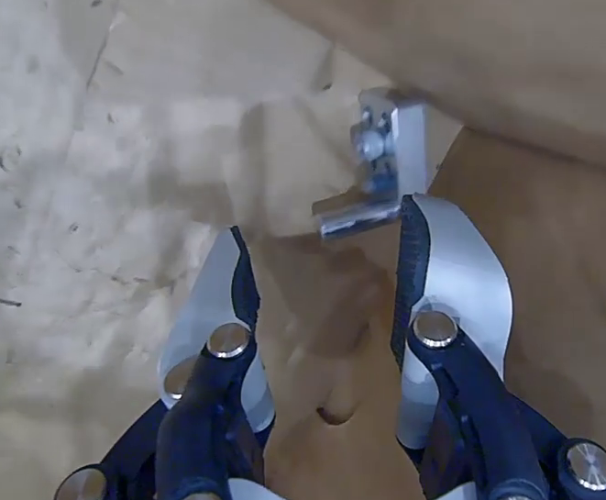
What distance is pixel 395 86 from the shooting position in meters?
0.152

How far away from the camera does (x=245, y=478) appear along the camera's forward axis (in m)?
0.075

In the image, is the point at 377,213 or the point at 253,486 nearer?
the point at 253,486

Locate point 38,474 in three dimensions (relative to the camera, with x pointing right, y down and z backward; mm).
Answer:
(-94, 80, -176)

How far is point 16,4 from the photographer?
11.6 cm

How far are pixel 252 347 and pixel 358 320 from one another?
0.102 m

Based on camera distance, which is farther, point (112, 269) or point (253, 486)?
point (112, 269)

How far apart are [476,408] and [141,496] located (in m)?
0.057

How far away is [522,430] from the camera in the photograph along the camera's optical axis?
68mm

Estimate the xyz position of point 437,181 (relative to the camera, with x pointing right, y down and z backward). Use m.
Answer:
(0.054, -0.028, -0.178)

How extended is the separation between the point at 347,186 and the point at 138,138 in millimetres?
68

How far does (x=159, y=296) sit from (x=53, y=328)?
0.105 ft

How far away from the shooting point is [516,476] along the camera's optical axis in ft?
0.204

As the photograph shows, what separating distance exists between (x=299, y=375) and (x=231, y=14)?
13.8 cm

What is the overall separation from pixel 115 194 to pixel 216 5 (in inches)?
2.46

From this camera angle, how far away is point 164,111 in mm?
136

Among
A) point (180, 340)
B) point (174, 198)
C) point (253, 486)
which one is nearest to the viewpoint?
point (253, 486)

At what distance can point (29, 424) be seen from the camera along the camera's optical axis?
0.167 metres

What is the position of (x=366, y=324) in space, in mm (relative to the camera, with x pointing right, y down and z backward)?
(25, 32, -192)

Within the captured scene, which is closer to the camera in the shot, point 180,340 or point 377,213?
point 180,340

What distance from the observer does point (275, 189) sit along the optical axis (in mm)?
156

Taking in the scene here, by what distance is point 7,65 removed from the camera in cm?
12.2

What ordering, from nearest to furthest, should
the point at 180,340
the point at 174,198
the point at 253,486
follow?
1. the point at 253,486
2. the point at 180,340
3. the point at 174,198
